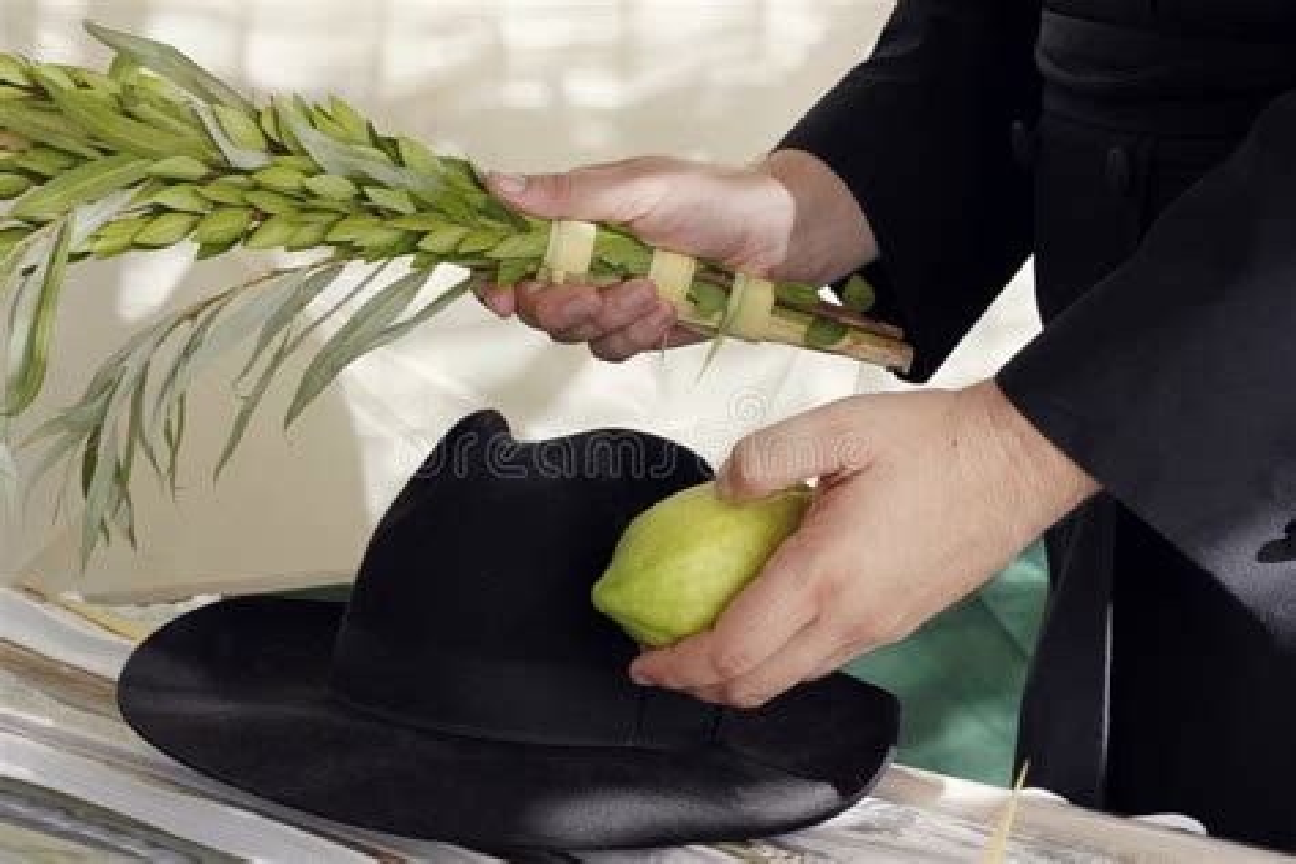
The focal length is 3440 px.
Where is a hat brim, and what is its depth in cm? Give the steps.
Location: (474, 783)
Edge pixels: (118, 701), (862, 794)
Span in the image = sqrt((862 - 118)**2 + (794 - 701)**2) = 750 px
True span ~ 32.9 cm
Depth = focal length * true span / span in the image = 3440 * 32.9 / 750 = 150.9 cm
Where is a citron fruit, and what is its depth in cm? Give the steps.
Location: (693, 561)
Edge pixels: (605, 613), (805, 488)
Span in the image = sqrt((805 - 605)**2 + (613 - 488)**2) = 236 px
True span ~ 10.1 cm
Depth = focal length * true span / span in the image = 3440 * 10.1 / 236 = 147.2 cm
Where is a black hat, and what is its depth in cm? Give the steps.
Location: (496, 676)
Edge pixels: (146, 643), (895, 714)
Span in the image = sqrt((895 - 146)**2 + (714 - 643)**2) = 752 px
True span ~ 33.7 cm
Depth = focal length * true span / span in the image = 3440 * 33.7 / 752 = 154.2 cm
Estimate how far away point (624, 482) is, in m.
1.57
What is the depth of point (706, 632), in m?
1.46
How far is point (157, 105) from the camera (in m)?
1.46
